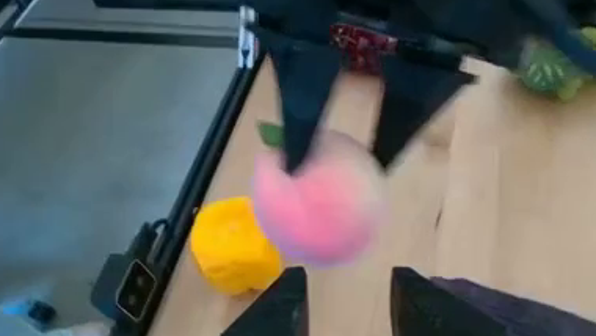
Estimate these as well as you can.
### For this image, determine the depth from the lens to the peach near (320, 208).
257 millimetres.

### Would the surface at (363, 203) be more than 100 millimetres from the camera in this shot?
Yes.

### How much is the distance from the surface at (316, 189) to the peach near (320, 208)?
10 millimetres.

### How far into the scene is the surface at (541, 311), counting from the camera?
369 millimetres.

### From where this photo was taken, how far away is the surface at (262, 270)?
410 millimetres.

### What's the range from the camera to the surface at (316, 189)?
258 millimetres.

